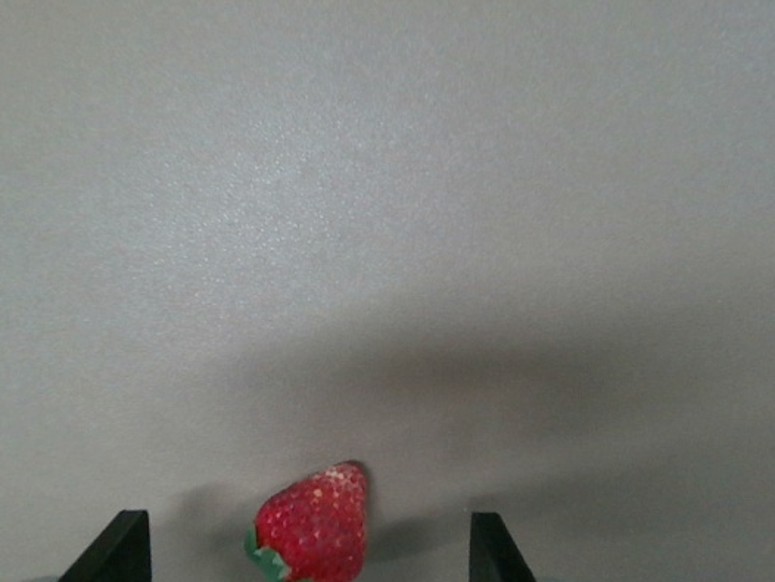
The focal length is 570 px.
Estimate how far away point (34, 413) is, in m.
0.173
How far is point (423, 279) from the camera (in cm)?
16.1
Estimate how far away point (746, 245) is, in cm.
15.3
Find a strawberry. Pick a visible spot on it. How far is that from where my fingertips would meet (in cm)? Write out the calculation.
Where the fingertips would meet: at (310, 527), depth ≈ 16.4 cm
Strawberry: at (307, 534), depth ≈ 14.2 cm
Ahead = object depth - fingertip depth = 14.2 - 16.4 = -2.2 cm
Right of the fingertips ≈ 0.1 cm
Down from the fingertips ≈ -0.7 cm
Distance = √(ahead² + right² + down²) = √((-2.2)² + 0.1² + (-0.7)²) = 2.3 cm
